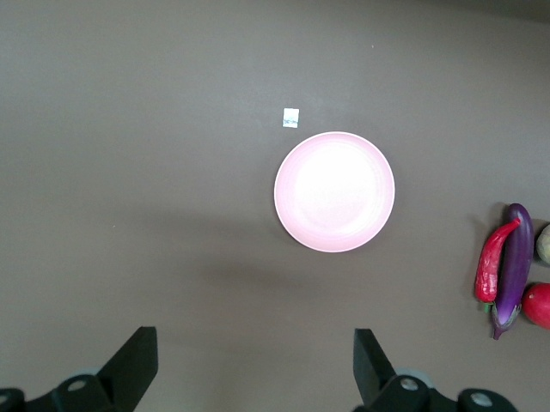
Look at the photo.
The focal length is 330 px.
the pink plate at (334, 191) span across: 7.8 inches.
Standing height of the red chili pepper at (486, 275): 0.9 inches.
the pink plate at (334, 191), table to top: 0.7 inches.
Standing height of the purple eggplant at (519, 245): 1.2 inches.
